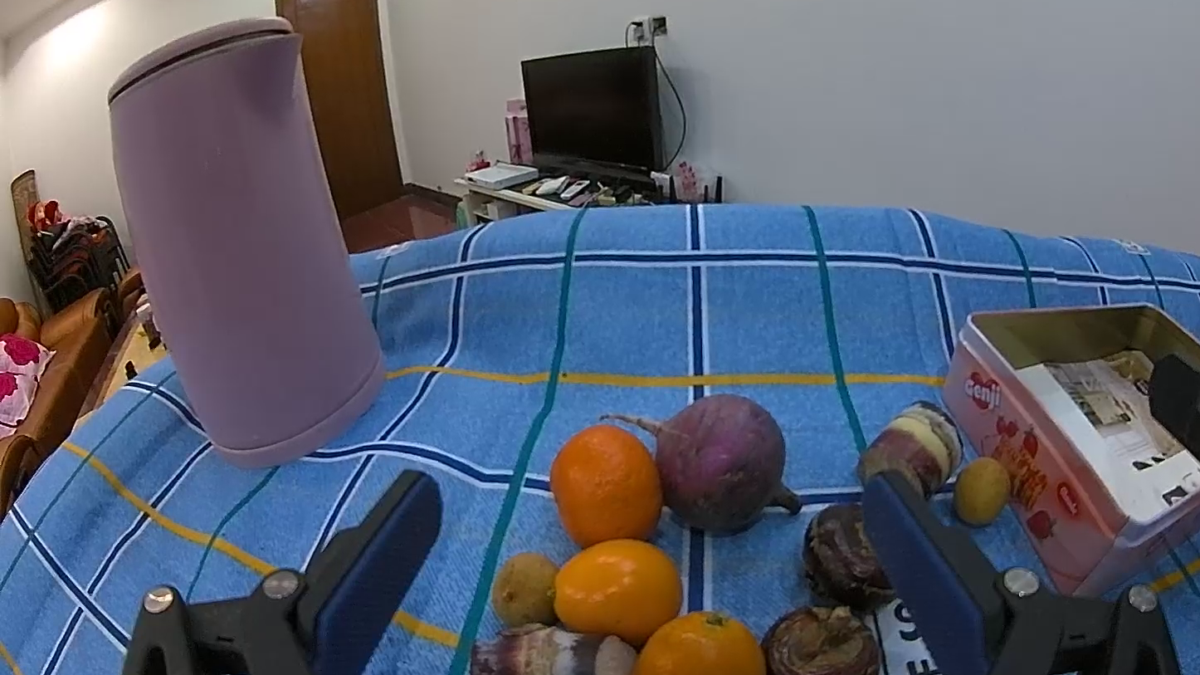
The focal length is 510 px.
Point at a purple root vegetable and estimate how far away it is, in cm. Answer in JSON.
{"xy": [721, 450], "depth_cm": 16.8}
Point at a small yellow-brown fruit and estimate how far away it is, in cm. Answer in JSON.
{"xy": [984, 483], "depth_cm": 16.7}
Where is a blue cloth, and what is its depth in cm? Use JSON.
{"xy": [652, 311], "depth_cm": 29.4}
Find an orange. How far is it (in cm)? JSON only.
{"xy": [620, 589], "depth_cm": 13.3}
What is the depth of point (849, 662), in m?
0.112
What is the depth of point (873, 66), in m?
1.136
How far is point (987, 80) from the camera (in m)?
0.928
